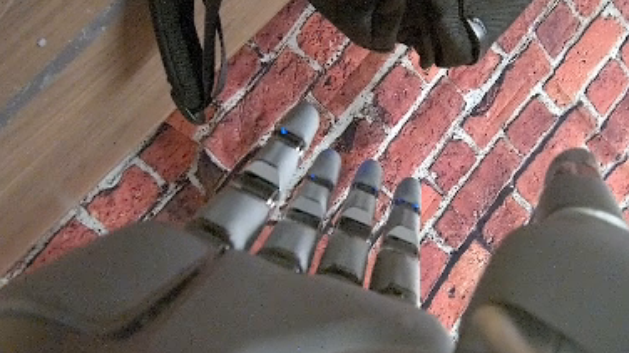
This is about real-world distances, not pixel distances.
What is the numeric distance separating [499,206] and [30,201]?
0.624m

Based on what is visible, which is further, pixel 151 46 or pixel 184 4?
pixel 151 46

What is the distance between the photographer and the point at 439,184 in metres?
0.577

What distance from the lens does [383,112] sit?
1.828 ft

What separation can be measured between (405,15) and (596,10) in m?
0.569

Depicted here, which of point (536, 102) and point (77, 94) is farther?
point (536, 102)

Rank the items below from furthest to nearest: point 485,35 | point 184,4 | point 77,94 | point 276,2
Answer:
point 276,2 > point 77,94 > point 184,4 > point 485,35

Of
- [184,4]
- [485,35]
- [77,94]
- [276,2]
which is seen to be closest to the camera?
[485,35]

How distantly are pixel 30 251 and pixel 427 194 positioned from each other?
567mm

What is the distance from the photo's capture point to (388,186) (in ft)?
1.861

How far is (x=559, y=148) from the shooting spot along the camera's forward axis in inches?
22.69

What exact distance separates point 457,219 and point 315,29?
0.353 m

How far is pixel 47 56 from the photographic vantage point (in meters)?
0.304

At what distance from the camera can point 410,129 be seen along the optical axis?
0.565 metres

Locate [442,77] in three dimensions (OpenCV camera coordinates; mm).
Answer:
(207, -146, 570)

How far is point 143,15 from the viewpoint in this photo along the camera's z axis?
1.132ft

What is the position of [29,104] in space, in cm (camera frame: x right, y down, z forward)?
(-21.0, -5.0, 33.5)

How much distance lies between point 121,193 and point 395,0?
0.527 m

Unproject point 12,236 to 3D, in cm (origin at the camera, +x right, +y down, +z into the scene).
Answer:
(-34.3, 6.7, 51.6)

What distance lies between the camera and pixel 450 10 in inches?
8.33

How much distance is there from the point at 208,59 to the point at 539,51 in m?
0.523

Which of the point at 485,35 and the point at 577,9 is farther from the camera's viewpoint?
the point at 577,9

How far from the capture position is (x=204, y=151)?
0.555 m
